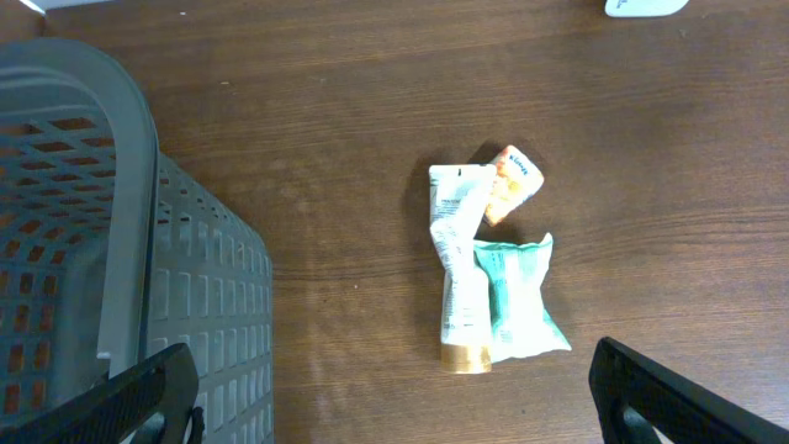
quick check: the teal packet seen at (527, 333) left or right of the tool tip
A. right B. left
A
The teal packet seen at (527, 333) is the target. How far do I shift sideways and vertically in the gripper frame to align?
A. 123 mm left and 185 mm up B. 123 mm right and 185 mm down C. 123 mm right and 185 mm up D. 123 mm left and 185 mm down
B
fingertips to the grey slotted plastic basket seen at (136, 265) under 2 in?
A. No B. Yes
A
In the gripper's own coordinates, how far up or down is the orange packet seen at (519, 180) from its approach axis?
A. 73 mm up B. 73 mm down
B
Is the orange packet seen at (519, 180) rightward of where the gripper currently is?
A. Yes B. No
A
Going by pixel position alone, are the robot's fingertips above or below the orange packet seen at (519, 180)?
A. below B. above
A
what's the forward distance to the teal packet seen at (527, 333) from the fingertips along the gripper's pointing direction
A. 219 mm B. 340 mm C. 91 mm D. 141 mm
A
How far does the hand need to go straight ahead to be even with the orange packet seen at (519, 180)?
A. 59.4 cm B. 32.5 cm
B
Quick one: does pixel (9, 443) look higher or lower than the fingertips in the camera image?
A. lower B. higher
A
